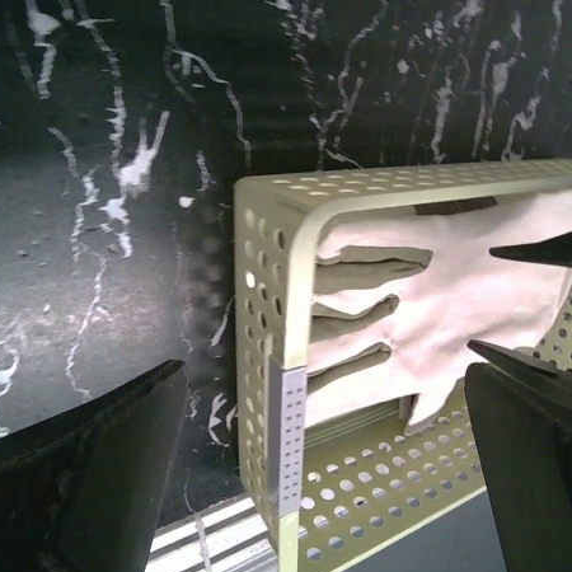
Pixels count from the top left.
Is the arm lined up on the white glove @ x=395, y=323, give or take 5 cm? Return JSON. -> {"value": false}
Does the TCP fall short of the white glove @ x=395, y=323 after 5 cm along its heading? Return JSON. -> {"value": true}
